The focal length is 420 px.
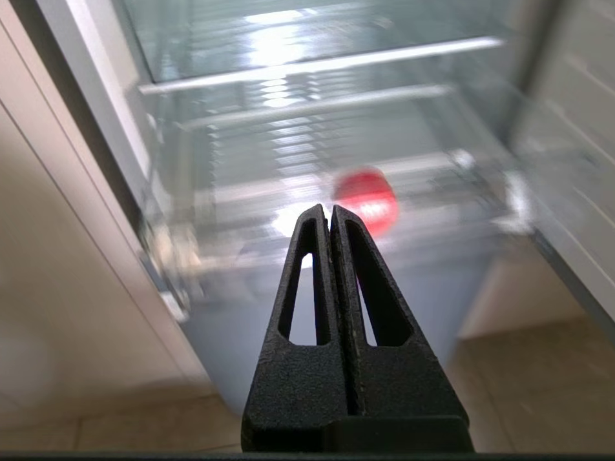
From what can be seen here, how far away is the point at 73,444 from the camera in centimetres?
114.8

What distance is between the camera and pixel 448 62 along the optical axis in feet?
2.05

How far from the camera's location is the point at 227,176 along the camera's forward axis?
0.65 m

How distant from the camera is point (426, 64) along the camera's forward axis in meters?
0.63

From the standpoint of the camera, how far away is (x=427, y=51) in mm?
566

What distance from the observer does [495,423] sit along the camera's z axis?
1.21 metres

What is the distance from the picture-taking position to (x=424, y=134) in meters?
0.70

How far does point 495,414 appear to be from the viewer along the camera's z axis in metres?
1.22
